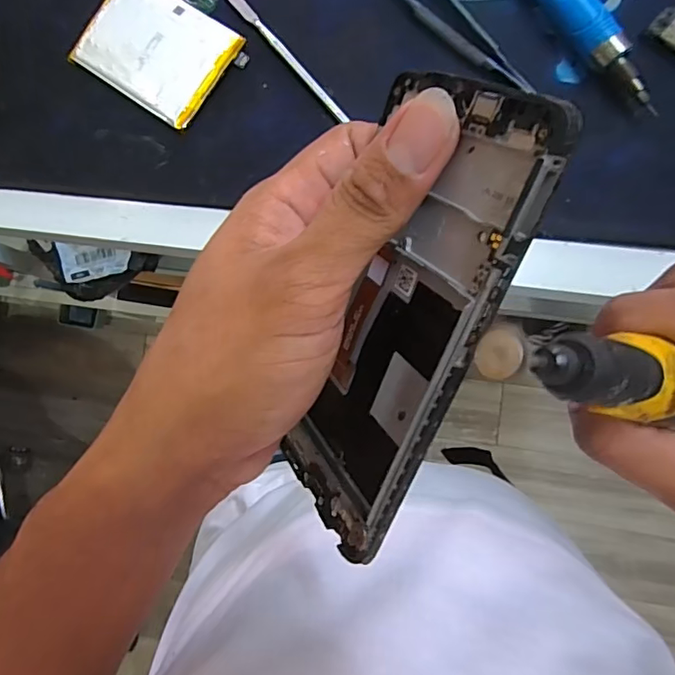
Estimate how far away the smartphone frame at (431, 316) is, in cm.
16.7
